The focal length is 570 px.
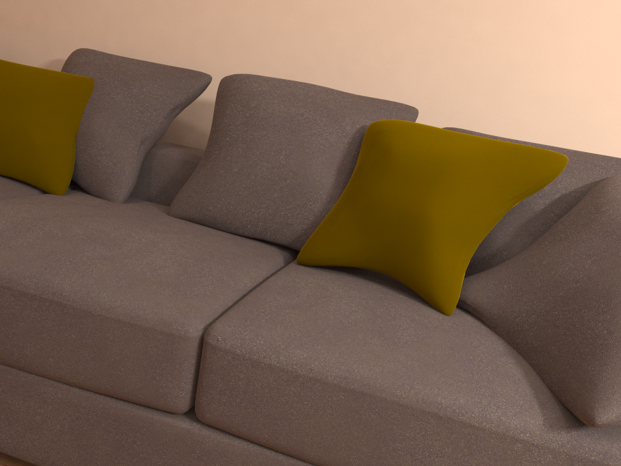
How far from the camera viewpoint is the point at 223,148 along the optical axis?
6.56 ft

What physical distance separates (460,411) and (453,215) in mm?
570

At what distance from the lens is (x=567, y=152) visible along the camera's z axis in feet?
5.79

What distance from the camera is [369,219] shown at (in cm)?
163

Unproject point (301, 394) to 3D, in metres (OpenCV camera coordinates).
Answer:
(-0.02, 0.34, 1.19)

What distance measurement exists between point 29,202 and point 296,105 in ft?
3.13

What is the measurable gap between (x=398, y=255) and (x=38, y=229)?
100cm

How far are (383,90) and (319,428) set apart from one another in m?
1.65

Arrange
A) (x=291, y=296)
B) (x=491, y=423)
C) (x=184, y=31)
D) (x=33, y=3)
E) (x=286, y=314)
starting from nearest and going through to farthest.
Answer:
(x=491, y=423) → (x=286, y=314) → (x=291, y=296) → (x=184, y=31) → (x=33, y=3)

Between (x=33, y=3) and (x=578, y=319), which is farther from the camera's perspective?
(x=33, y=3)

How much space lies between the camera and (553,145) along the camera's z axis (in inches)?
91.2

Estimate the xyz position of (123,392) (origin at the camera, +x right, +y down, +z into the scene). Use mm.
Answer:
(-432, 369, 1316)

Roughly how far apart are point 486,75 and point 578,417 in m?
1.63

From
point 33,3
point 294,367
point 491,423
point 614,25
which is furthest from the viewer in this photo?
point 33,3

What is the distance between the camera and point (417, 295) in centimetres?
160

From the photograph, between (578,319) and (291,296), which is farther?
(291,296)

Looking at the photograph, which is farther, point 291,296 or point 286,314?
point 291,296

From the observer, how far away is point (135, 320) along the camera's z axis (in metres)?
1.27

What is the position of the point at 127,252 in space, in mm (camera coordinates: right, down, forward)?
(-492, 53, 1528)

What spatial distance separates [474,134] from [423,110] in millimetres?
472

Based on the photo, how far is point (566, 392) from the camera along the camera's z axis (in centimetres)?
113

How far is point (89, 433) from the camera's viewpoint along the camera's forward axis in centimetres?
137

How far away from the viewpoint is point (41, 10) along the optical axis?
281 cm
